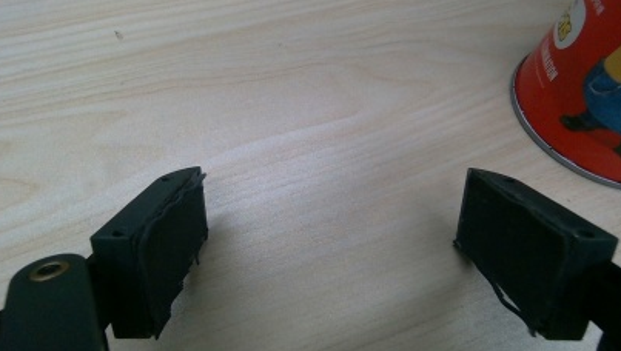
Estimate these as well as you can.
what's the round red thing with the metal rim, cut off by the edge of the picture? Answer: a printed can
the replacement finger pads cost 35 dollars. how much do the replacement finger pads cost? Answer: they cost 35 dollars.
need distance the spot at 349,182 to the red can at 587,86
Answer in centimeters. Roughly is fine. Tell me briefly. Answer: About 8 cm apart.
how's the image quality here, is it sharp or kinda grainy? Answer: it's a bit soft and grainy, but the main things are still easy to make out.
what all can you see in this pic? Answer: there's a pale wood-look surface, two black gripper fingers and part of a printed can.
